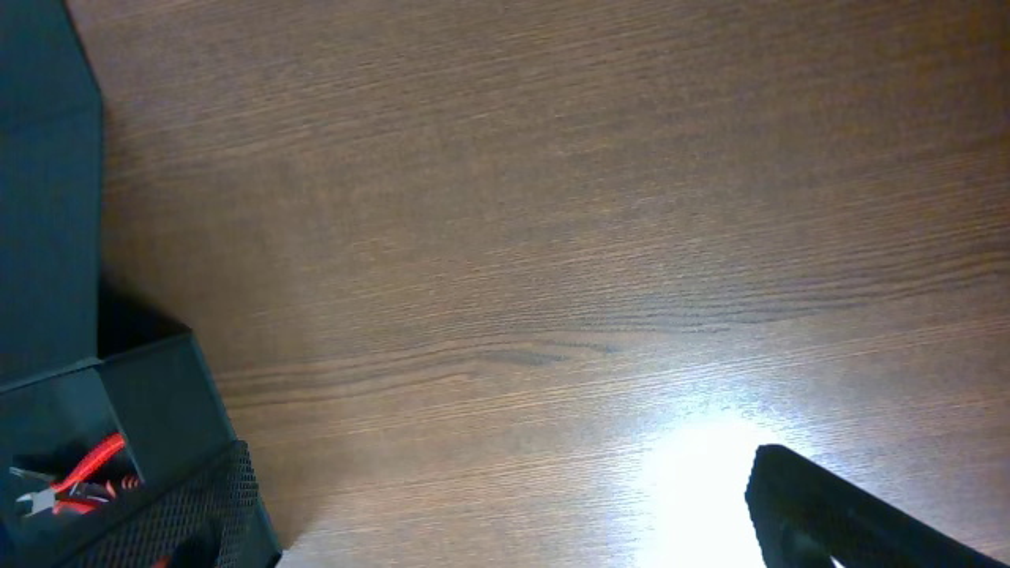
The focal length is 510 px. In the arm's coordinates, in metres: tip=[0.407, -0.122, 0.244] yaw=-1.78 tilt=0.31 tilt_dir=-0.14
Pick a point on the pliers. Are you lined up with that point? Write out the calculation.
Pliers: pixel (57, 497)
Where the gripper would land: (510, 289)
Offset right in the picture: about -0.312 m
Offset up in the picture: about -0.148 m
Picture right, in the arm's axes = (cos(yaw), sin(yaw)) = (cos(-1.78), sin(-1.78)) = (-0.208, -0.978)
Picture up, in the arm's axes = (-sin(yaw), cos(yaw)) = (0.978, -0.208)
Move = offset right * picture right + offset up * picture up = -0.312 * (-0.208, -0.978) + (-0.148) * (0.978, -0.208) = (-0.080, 0.336) m
New position = tip + move = (0.407, -0.122) + (-0.080, 0.336) = (0.327, 0.214) m
Distance to move = sqrt((-0.080)^2 + 0.336^2) = 0.345 m
Lined up (within 0.02 m)? 0.345 >= 0.02, so no
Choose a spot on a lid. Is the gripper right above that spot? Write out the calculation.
Lid: pixel (51, 101)
Where the gripper would land: (510, 289)
Offset right in the picture: about -0.312 m
Offset up in the picture: about 0.124 m
Picture right, in the arm's axes = (cos(yaw), sin(yaw)) = (cos(-1.78), sin(-1.78)) = (-0.208, -0.978)
Picture up, in the arm's axes = (-sin(yaw), cos(yaw)) = (0.978, -0.208)
Move = offset right * picture right + offset up * picture up = -0.312 * (-0.208, -0.978) + 0.124 * (0.978, -0.208) = (0.186, 0.279) m
New position = tip + move = (0.407, -0.122) + (0.186, 0.279) = (0.593, 0.157) m
Distance to move = sqrt(0.186^2 + 0.279^2) = 0.335 m
Lined up (within 0.02 m)? 0.335 >= 0.02, so no
